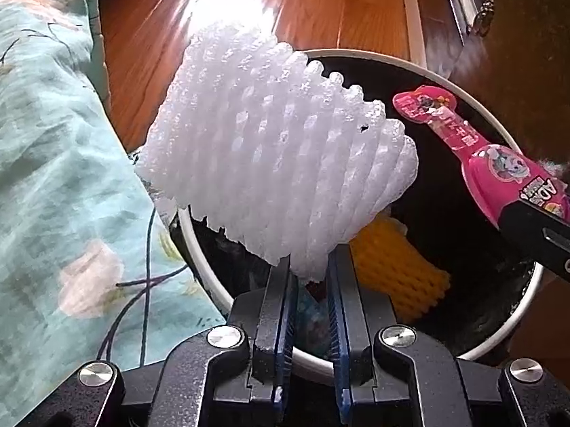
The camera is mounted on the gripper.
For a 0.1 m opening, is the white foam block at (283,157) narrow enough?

Yep.

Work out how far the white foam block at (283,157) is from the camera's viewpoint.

105 mm.

